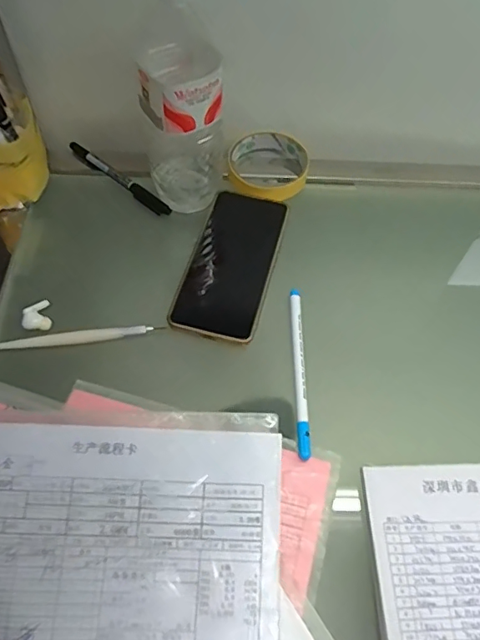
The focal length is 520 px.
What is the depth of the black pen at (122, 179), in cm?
54.0
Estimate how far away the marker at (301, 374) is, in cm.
43.2
